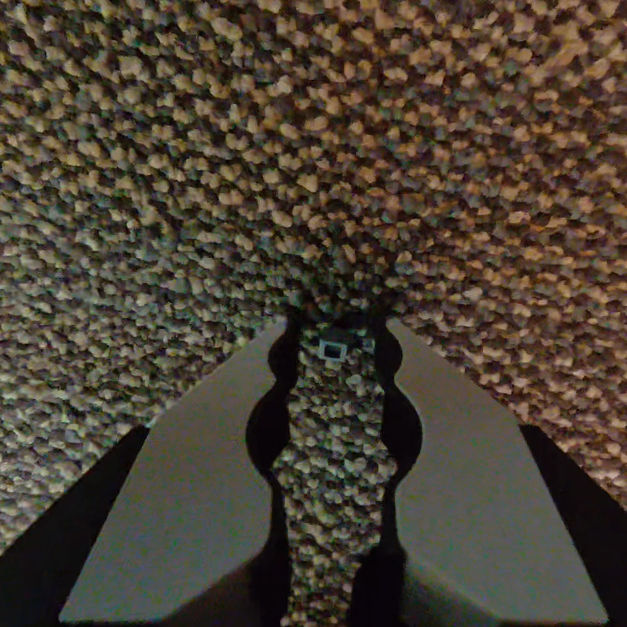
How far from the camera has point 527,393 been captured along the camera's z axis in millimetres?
150

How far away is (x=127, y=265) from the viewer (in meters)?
0.158

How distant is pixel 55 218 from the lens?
0.158 m

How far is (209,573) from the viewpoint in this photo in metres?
0.065

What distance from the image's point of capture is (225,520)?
73 mm

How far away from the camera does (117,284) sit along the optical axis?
15.8 cm

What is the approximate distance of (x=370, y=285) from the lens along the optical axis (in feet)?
0.499

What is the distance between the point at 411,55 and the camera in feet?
0.481

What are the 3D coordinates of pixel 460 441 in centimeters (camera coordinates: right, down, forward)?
(2.6, 2.3, 8.7)

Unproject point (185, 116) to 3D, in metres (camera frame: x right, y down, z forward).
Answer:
(-0.034, -0.052, 0.153)

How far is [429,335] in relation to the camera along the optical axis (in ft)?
0.497
